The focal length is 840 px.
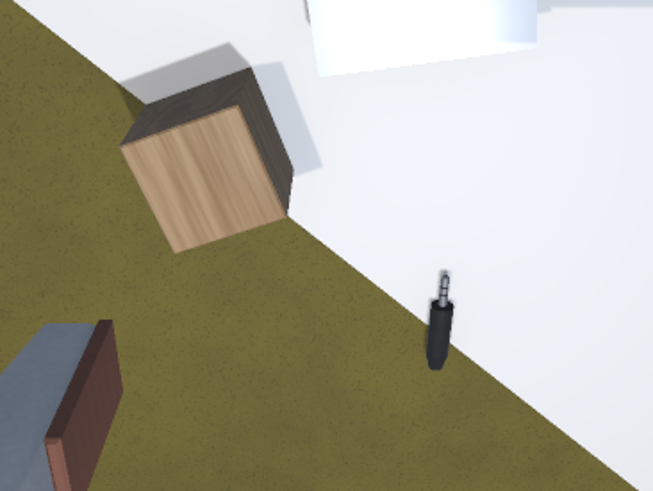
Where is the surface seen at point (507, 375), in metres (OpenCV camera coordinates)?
(0.080, 0.058, 0.370)

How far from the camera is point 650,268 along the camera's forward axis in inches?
13.51

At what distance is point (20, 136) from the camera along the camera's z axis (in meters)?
0.324

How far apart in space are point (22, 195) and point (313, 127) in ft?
0.393

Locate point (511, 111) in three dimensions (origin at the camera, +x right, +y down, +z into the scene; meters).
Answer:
(0.068, -0.050, 0.313)

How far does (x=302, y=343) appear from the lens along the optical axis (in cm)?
36.7

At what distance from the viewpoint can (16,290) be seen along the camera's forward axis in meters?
0.357

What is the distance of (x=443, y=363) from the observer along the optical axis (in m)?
0.358

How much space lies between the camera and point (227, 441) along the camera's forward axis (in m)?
0.395

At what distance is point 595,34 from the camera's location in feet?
0.980

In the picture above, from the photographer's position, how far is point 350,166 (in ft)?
1.065
